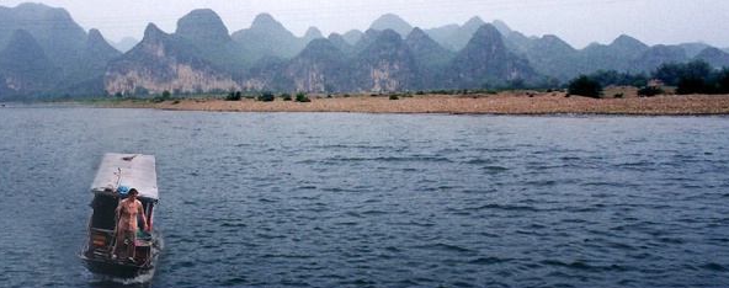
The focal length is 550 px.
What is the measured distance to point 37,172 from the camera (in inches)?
1081

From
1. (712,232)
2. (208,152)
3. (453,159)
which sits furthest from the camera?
(208,152)

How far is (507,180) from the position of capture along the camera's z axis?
23046 millimetres

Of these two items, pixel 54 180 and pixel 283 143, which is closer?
pixel 54 180

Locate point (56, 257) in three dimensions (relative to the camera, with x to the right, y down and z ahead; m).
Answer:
(-7.57, 2.80, 13.56)

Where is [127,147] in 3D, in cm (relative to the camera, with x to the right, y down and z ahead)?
(-1708, 22, 3979)

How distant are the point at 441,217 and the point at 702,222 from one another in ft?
24.0

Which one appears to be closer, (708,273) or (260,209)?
(708,273)

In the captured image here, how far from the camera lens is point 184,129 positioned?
54.8 m

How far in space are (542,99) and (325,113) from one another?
28.3 metres

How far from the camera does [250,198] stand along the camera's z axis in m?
20.2

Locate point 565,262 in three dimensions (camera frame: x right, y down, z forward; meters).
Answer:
(4.51, 2.66, 12.46)

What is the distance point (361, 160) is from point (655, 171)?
1408 centimetres

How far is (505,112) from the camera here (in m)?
63.7

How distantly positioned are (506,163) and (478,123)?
24.9m

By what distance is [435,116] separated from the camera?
64.5 m

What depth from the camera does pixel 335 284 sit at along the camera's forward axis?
1140 cm

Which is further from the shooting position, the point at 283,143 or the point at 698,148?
the point at 283,143

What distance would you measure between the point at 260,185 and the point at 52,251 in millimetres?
9694

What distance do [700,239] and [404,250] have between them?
7.55 m

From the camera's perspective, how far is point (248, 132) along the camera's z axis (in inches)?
1974

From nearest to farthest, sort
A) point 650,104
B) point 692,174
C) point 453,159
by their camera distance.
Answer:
point 692,174, point 453,159, point 650,104

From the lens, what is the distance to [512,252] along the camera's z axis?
1332 centimetres
